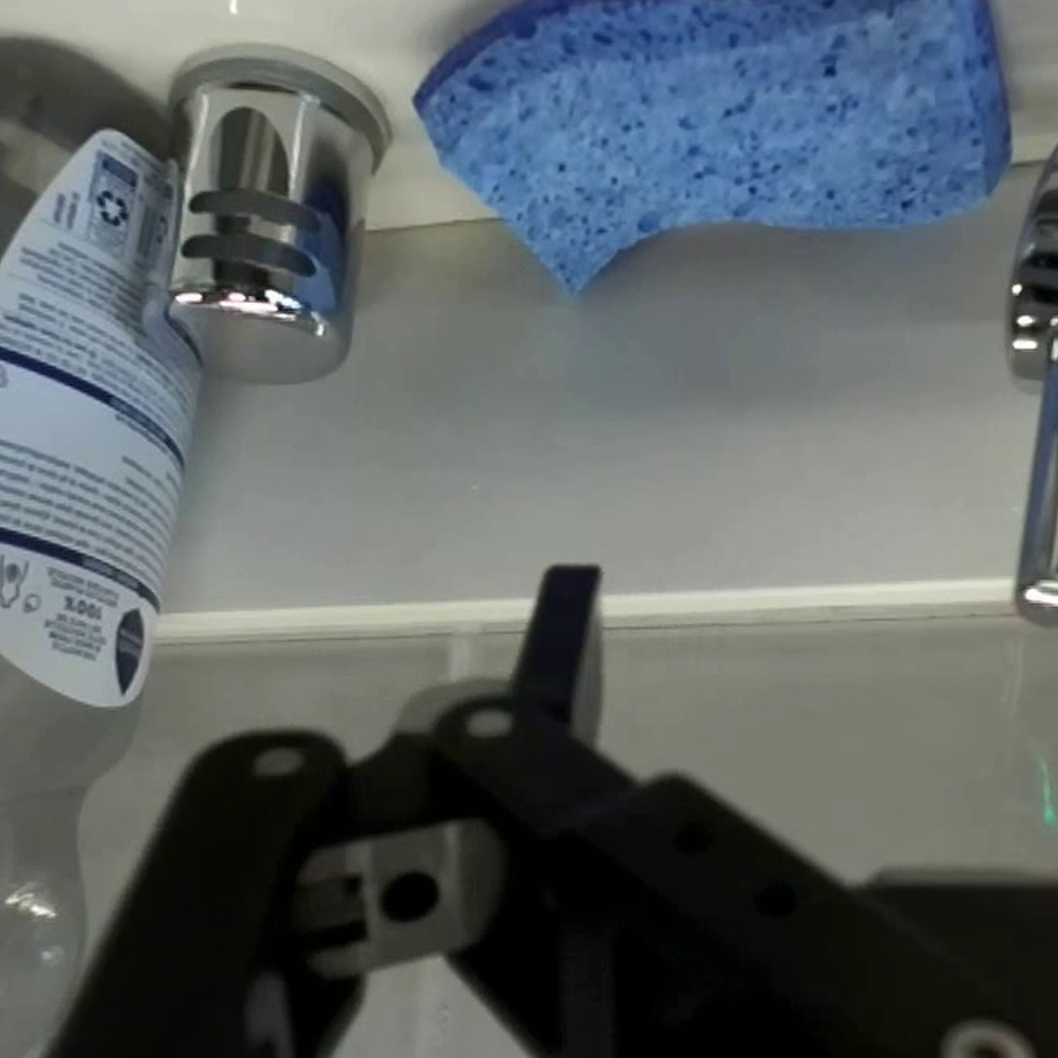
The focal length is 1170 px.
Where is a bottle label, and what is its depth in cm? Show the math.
Pixel: (71, 415)
Endpoints: (25, 672), (117, 133)
Span in the image = √((117 - 25)² + (672 - 133)²) = 547 px
Physical span ≈ 11.2 cm
Depth = focal length × physical span / span in the image = 1170 × 11.2 / 547 = 24.0 cm
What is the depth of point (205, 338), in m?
0.24
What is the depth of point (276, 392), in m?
0.29
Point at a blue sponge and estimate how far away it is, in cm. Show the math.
Pixel: (775, 95)
Endpoints: (449, 169), (996, 48)
Span in the image = √((996 - 449)² + (169 - 48)²) = 560 px
Physical span ≈ 10.8 cm
Depth = focal length × physical span / span in the image = 1170 × 10.8 / 560 = 22.6 cm
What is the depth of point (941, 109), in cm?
22.8
